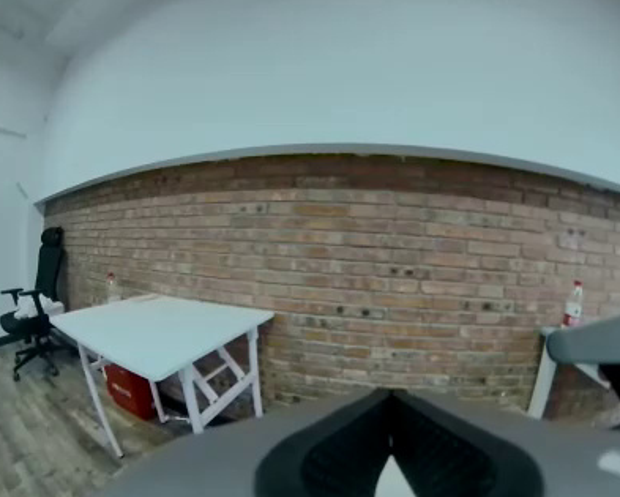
Question: Along the viewing direction, how far away is the spot at 489,297 (centimetres)? A rough figure will do. Tell me briefly.
Answer: 75cm from the camera.

Question: depth of the spot at 289,358
Answer in centimetres. A rough figure will do. Tell me briefly.
Answer: Close to 104cm.

Question: What's the z-distance of the spot at 210,125 from the camera (centimetres)? A rough figure will do. Tell me briefly.
Answer: Maybe 104cm.

Question: Measure the straight-line distance from the spot at 489,297 to the spot at 175,346. Answer in centimetres. A rough figure will do. Tell me briefly.
Answer: approx 112cm

Question: Along the viewing direction, how far away is the spot at 425,338 (centimetres)? A rough figure will do. Tell me briefly.
Answer: 84cm.

Question: In this picture, how far from the camera is the spot at 224,213 (centimetres)? A rough figure will do. Tell me briefly.
Answer: Roughly 116cm.

